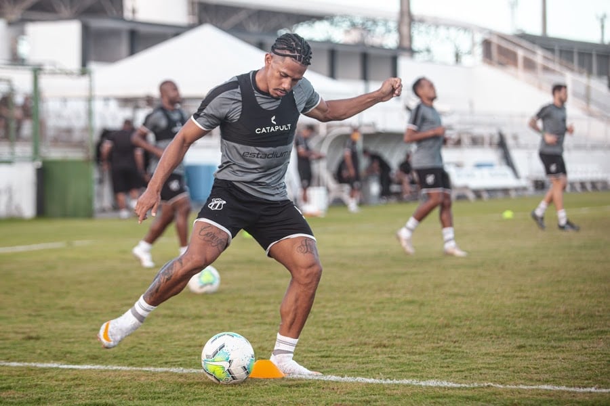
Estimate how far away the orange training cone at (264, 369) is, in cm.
583.6
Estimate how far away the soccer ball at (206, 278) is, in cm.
983.6
